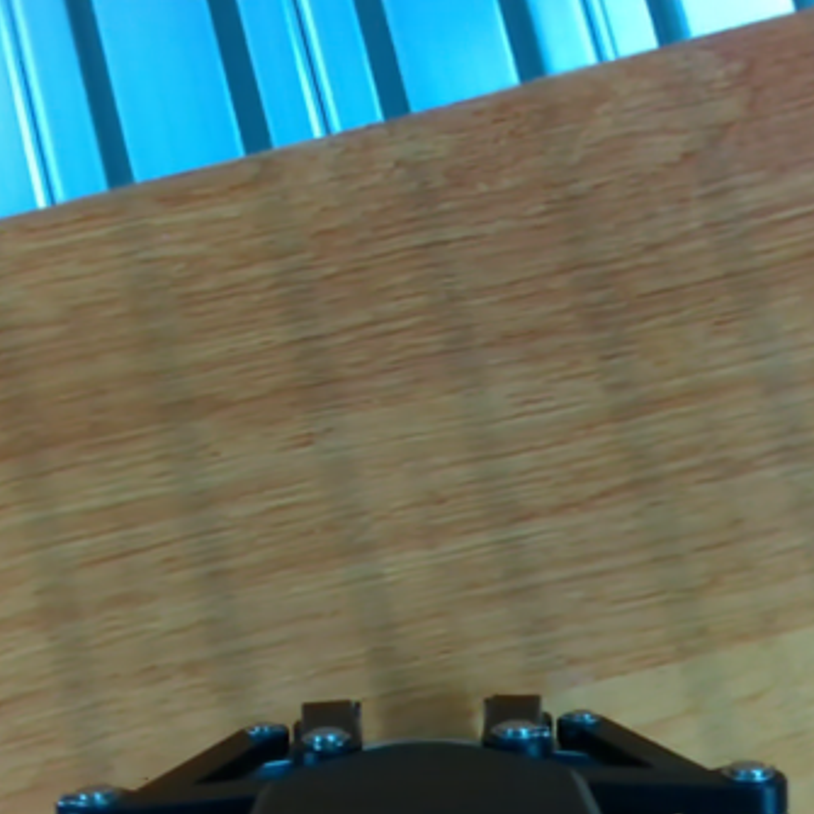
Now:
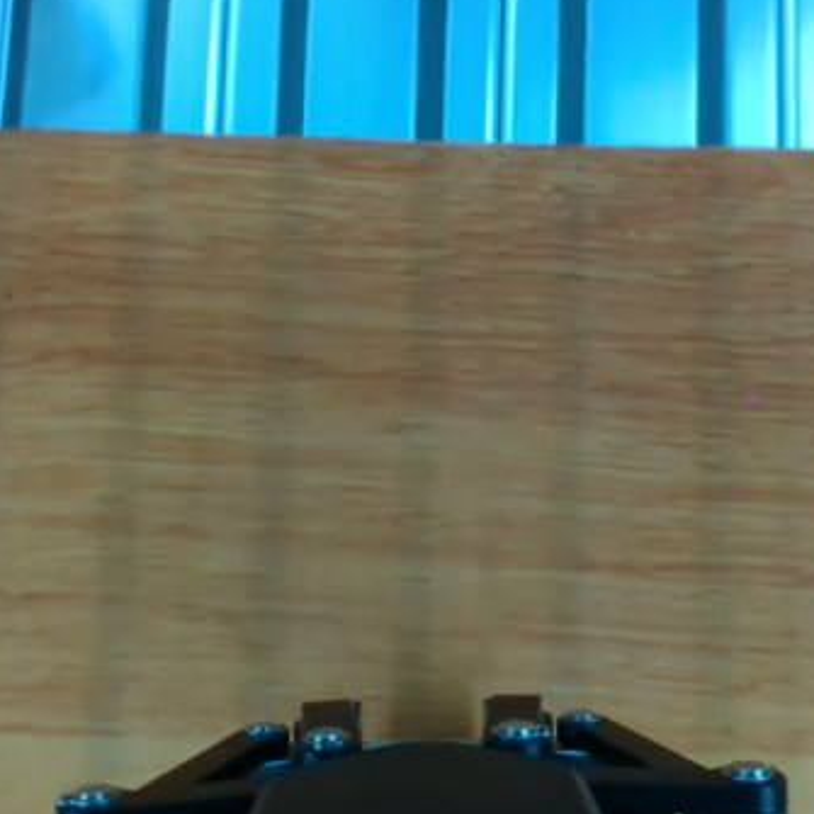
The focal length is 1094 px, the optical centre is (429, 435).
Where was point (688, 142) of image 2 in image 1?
[511, 80]
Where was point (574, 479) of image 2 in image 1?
[491, 438]
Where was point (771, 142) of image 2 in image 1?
[590, 57]
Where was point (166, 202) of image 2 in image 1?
[19, 285]
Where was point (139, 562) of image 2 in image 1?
[93, 641]
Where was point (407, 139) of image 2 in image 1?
[237, 156]
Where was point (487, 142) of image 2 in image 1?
[316, 136]
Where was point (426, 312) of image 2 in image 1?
[303, 318]
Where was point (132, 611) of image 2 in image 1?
[100, 691]
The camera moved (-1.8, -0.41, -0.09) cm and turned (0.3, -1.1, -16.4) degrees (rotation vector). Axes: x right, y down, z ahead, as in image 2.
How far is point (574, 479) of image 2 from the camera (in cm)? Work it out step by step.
In image 1: (491, 438)
Lens distortion: small
Without the rotation = (491, 438) rotated by (-0.3, 1.1, 16.4) degrees = (508, 464)
Shift in x = 508 - 574 = -66 px
Pixels from centre = 508 - 429 = 79 px
Depth = (focal length · move right - pixels from centre · move ahead) / shift = (1094 · (-1.8) - 79 · (-0.09)) / (-66) = (-1969.2 - (-7.11)) / (-66) = -1962.09 / (-66) = 29.7 cm
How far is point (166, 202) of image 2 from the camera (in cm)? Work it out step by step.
In image 1: (19, 285)
Lens distortion: small
Without the rotation = (19, 285) rotated by (-0.3, 1.1, 16.4) degrees = (100, 186)
Shift in x = 100 - 166 = -66 px
Pixels from centre = 100 - 429 = -329 px
Depth = (focal length · move right - pixels from centre · move ahead) / shift = (1094 · (-1.8) - (-329) · (-0.09)) / (-66) = (-1969.2 - 29.61) / (-66) = -1998.81 / (-66) = 30.3 cm
